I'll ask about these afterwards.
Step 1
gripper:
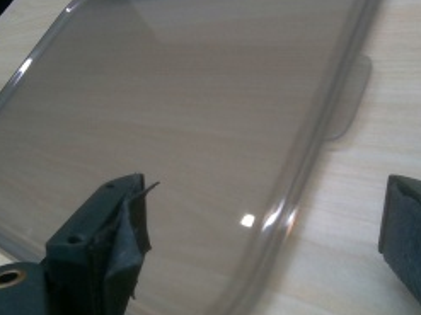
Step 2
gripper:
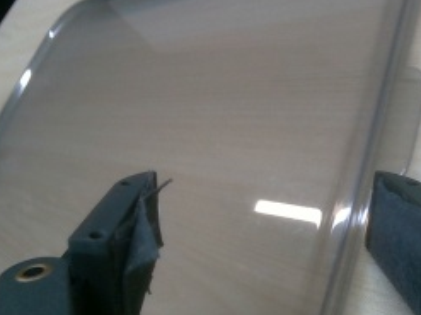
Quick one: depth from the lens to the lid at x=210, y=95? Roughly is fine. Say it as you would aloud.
nineteen centimetres
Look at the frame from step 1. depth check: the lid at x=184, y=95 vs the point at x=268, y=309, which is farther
the lid at x=184, y=95
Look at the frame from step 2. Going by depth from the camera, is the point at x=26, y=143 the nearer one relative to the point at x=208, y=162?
no
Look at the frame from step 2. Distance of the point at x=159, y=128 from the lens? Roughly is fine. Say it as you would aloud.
twenty centimetres
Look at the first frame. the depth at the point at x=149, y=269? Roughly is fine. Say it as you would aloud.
sixteen centimetres
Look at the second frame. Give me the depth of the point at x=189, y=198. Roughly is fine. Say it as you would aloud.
sixteen centimetres
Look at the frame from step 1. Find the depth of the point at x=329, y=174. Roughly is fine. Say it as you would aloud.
fourteen centimetres
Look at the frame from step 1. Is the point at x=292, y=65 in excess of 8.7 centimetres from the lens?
yes
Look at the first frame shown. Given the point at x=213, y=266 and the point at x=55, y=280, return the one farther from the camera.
the point at x=213, y=266
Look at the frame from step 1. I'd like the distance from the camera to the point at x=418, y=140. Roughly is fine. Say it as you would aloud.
thirteen centimetres
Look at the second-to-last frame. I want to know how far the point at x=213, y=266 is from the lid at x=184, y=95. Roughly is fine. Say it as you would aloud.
ten centimetres
